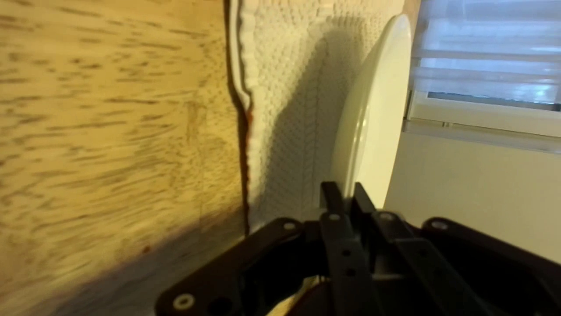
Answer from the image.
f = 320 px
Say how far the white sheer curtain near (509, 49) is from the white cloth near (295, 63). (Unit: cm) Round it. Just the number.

203

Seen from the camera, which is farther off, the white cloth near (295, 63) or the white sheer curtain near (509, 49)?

white sheer curtain

